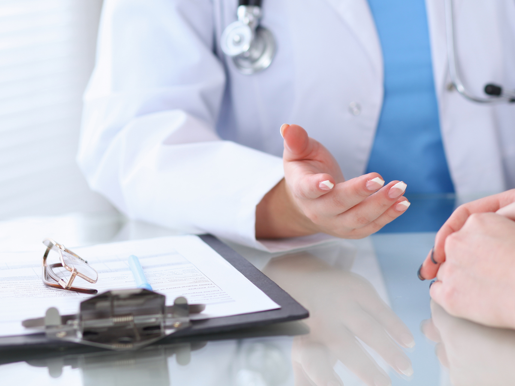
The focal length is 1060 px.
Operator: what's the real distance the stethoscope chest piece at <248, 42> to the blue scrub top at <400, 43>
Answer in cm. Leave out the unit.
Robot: 18.4
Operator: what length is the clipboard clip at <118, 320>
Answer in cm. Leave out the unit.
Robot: 12.1
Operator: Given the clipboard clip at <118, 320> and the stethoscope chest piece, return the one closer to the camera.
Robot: clipboard clip
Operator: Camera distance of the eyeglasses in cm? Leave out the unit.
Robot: 79.7
